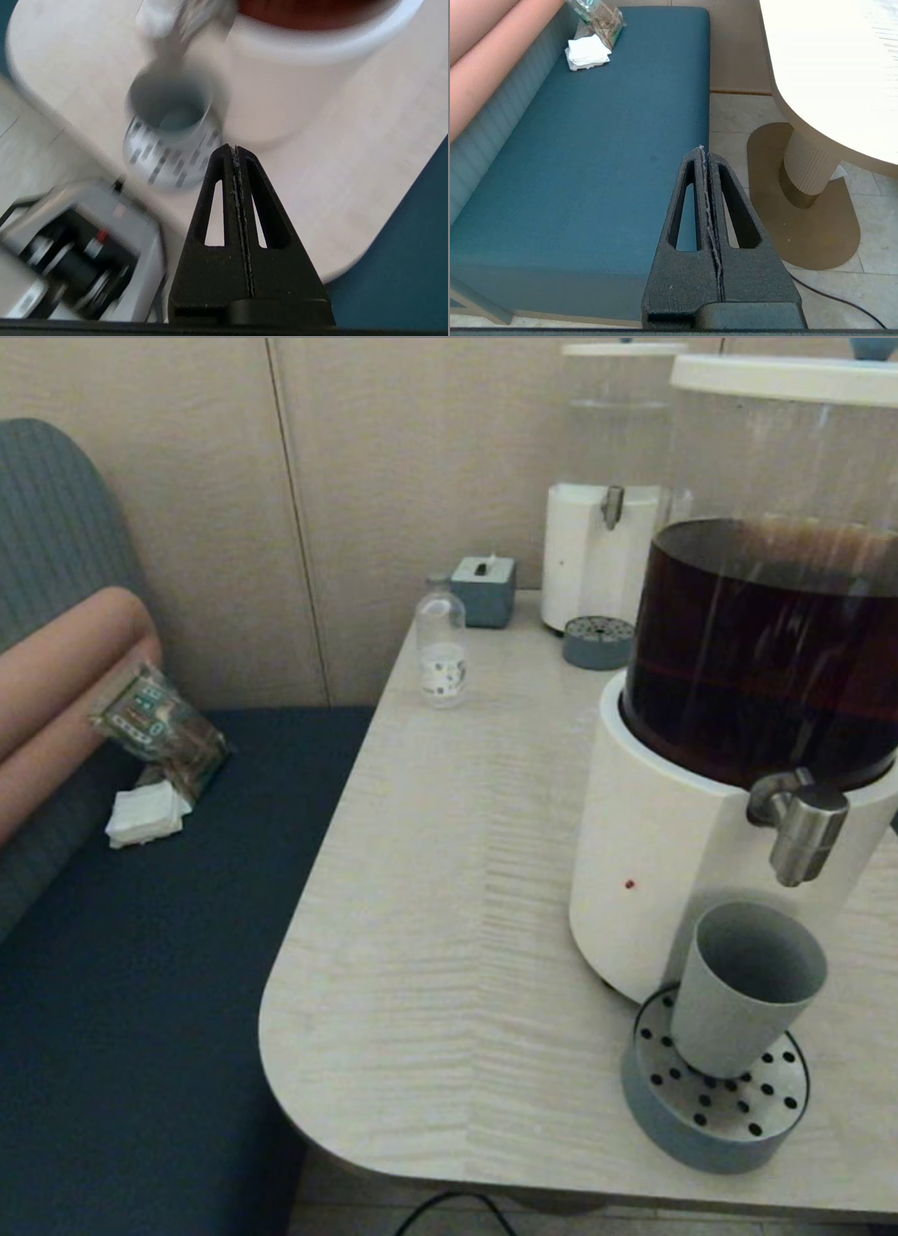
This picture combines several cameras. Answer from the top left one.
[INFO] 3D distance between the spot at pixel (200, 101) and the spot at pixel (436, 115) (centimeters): 37
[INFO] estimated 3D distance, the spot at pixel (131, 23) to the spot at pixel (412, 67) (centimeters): 44
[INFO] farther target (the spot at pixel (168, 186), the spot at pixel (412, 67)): spot at pixel (412, 67)
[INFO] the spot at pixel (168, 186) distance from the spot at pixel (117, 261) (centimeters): 69
